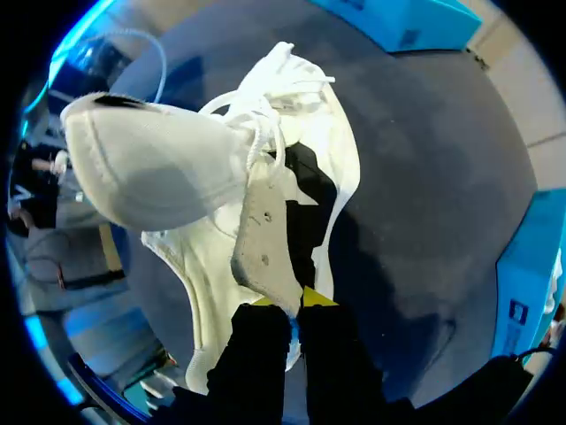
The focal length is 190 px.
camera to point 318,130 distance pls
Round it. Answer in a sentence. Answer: The distance between the lens and point 318,130 is 19 cm.
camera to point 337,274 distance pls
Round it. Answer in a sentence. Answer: The distance between the lens and point 337,274 is 21 cm.
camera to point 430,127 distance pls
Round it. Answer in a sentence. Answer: The distance between the lens and point 430,127 is 19 cm.
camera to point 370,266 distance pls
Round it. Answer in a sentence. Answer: The distance between the lens and point 370,266 is 20 cm.
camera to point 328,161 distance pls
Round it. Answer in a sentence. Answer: The distance between the lens and point 328,161 is 19 cm.
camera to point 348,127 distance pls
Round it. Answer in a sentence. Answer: The distance between the lens and point 348,127 is 20 cm.
